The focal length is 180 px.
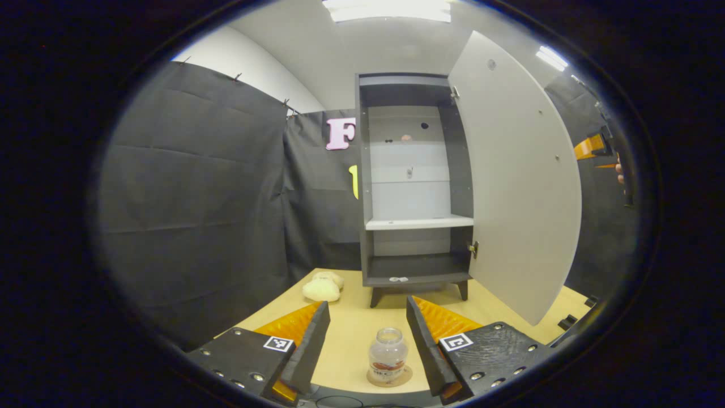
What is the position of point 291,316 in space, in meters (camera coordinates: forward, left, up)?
(0.104, 0.052, -0.093)

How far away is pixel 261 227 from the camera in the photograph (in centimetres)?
108.7

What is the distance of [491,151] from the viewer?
358mm

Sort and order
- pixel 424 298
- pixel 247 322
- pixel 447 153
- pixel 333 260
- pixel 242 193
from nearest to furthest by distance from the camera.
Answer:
1. pixel 247 322
2. pixel 424 298
3. pixel 447 153
4. pixel 242 193
5. pixel 333 260

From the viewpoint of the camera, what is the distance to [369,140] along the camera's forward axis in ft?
2.64

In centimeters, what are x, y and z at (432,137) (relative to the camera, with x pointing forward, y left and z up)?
(79.1, -35.2, 38.4)

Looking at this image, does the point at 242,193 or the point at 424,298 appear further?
the point at 242,193

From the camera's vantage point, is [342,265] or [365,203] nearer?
[365,203]

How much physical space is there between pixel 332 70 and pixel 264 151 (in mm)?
2258

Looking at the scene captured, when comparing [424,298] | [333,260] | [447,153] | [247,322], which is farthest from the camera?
[333,260]

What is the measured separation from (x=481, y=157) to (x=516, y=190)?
7.51 inches

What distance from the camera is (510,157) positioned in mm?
286

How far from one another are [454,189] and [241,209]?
1169 millimetres

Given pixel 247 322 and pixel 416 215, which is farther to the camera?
pixel 416 215

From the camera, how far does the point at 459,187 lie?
2.084 ft

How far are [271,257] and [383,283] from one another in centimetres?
93.6

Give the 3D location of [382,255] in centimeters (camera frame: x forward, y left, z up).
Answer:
(78.7, -9.3, -25.7)

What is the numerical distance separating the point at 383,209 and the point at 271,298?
105.9 cm

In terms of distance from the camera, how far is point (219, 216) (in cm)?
77.9

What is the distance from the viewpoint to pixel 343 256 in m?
1.19

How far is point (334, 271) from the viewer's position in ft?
3.20

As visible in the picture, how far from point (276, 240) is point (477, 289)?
1285 mm

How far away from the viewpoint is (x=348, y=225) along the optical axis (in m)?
1.20
